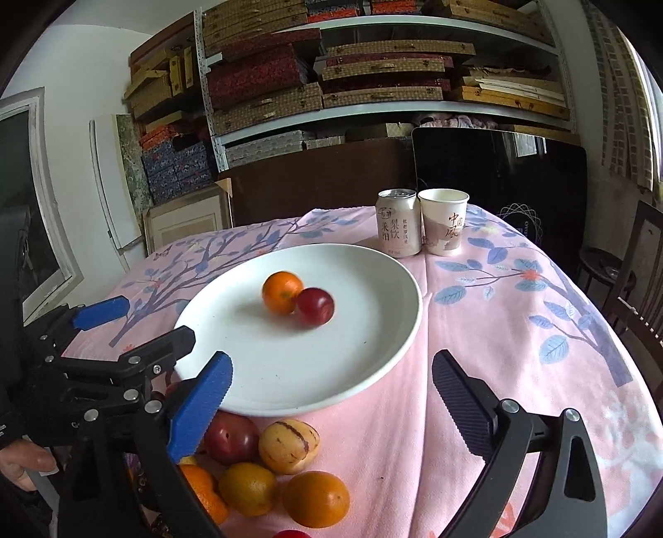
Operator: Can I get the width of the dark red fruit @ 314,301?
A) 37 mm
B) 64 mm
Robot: A)
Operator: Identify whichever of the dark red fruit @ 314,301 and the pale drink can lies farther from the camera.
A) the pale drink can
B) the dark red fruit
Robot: A)
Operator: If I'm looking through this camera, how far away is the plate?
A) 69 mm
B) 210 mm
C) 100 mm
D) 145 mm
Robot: B)
